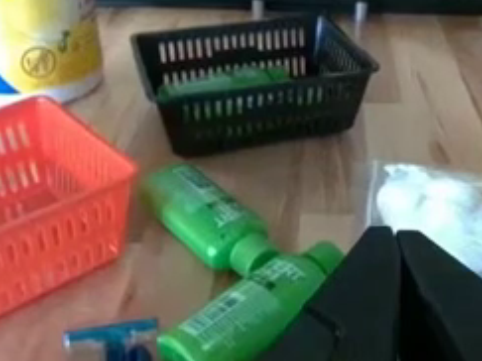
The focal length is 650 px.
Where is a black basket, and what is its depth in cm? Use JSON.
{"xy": [306, 106], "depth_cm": 44.9}
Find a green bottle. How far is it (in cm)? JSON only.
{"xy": [219, 229], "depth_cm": 34.1}
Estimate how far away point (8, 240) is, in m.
0.290
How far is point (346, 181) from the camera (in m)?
0.426
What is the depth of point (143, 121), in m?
0.482
